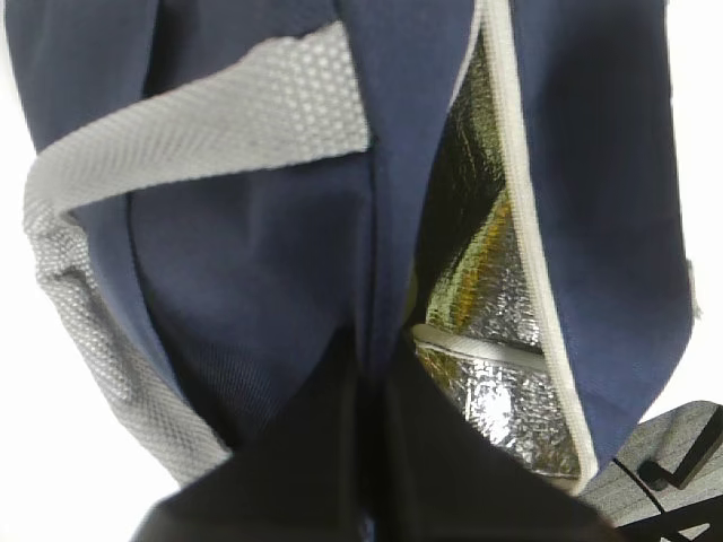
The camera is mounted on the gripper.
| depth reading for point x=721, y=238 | 42 centimeters |
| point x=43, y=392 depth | 34 centimeters |
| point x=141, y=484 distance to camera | 36 centimeters |
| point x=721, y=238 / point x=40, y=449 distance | 49 centimeters |
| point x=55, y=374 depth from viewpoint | 34 centimeters |
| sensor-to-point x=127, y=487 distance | 36 centimeters |
